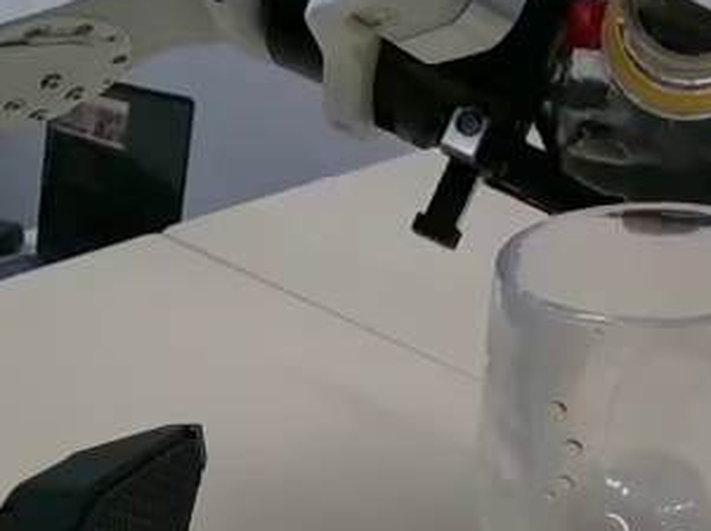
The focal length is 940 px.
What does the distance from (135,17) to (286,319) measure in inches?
12.70

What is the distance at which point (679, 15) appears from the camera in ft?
0.586

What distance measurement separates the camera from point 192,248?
2.267 ft

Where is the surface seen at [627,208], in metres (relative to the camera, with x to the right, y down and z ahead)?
(0.056, -0.011, 0.191)

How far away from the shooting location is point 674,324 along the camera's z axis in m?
0.149

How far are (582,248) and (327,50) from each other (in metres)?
0.067

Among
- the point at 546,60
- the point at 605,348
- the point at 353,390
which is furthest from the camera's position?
the point at 353,390

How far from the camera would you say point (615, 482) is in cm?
16.1

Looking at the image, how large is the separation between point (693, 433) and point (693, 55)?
0.070 m

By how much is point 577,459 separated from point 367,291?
0.422 m

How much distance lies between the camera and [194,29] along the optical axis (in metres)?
0.262

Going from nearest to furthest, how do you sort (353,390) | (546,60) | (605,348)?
(605,348) < (546,60) < (353,390)

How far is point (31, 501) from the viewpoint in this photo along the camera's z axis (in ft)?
0.247

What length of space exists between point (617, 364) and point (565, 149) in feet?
0.233

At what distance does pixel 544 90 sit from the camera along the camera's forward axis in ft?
0.696

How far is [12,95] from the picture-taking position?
267mm

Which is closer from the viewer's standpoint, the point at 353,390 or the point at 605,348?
the point at 605,348

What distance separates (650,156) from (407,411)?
0.870 feet

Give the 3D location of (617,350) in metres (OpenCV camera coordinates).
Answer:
(0.044, 0.014, 0.153)

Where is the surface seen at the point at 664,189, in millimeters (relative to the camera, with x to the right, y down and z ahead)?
(69, -17, 206)

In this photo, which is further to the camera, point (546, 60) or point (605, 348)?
point (546, 60)

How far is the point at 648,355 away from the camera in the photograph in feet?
0.496
